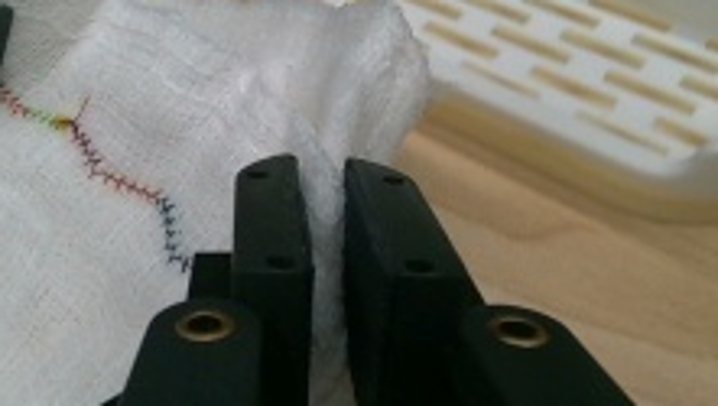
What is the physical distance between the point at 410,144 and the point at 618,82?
0.054m

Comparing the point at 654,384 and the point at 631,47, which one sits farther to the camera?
the point at 631,47

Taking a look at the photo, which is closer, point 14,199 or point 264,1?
point 14,199

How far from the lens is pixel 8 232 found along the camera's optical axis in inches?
4.68

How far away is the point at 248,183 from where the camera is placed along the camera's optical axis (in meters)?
0.093

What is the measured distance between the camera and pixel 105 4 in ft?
0.479

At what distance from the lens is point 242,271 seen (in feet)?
0.241

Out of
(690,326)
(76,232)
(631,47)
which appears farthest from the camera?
(631,47)

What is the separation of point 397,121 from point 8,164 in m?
0.074

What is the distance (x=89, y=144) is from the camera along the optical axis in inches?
4.98

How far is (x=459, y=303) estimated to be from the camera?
76 millimetres

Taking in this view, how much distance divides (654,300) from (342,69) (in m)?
0.089

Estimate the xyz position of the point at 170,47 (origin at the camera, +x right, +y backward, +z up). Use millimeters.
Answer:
(-36, -130, 30)

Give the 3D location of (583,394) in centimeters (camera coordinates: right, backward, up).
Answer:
(1.9, -6.4, -1.6)

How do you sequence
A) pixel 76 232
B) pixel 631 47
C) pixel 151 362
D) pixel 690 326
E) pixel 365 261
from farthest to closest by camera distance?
pixel 631 47, pixel 690 326, pixel 76 232, pixel 365 261, pixel 151 362

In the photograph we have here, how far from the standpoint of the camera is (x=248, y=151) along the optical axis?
0.113m

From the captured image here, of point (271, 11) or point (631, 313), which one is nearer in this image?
point (271, 11)

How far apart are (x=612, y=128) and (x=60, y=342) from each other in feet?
0.442

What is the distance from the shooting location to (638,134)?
17.7 centimetres

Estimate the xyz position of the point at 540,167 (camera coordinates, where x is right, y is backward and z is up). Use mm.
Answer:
(44, -183, 9)

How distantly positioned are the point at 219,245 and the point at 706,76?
5.61 inches

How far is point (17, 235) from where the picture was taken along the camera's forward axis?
0.118 metres

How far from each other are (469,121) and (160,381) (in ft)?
0.462
